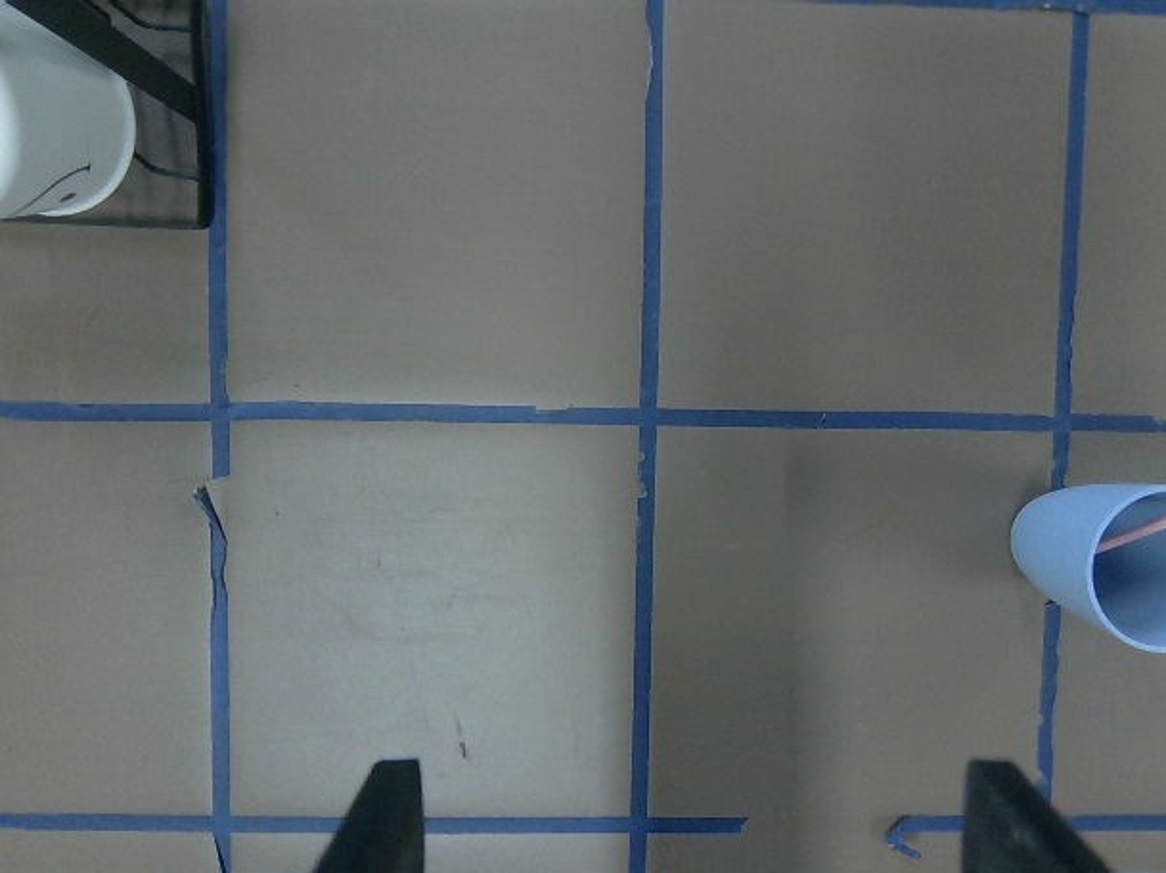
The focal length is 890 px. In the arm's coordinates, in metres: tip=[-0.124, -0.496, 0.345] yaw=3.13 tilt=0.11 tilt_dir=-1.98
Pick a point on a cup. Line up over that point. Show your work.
Cup: at (1121, 569)
Spot straight below the gripper: (618, 557)
Gap right in the image ≈ 0.282 m
Gap up in the image ≈ -0.010 m
Image right, in the arm's axes = (cos(yaw), sin(yaw)) = (cos(3.13), sin(3.13)) = (-1.000, 0.012)
Image up, in the arm's axes = (-sin(yaw), cos(yaw)) = (-0.012, -1.000)
Move = gap right × image right + gap up × image up = 0.282 × (-1.000, 0.012) + (-0.010) × (-0.012, -1.000) = (-0.282, 0.013) m
Goal = tip + move = (-0.124, -0.496) + (-0.282, 0.013) = (-0.406, -0.483) m
Distance to move = √((-0.282)² + 0.013²) = 0.282 m
Lined up before moving (within 0.02 m)? 0.282 ≥ 0.02, so no
